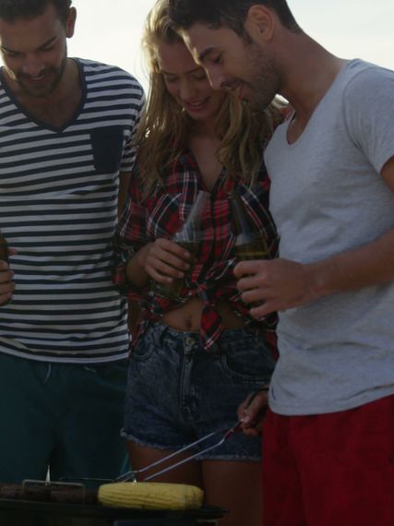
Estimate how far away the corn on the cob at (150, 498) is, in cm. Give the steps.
Edges: (96, 494), (203, 498)
Actual size ≈ 25.3 cm
Apparent size = √((203 − 96)² + (498 − 494)²) = 107 px
Focal length ≈ 1170 px
Distance from the camera = focal length × actual size / apparent size = 1170 × 25.3 / 107 = 276.6 cm
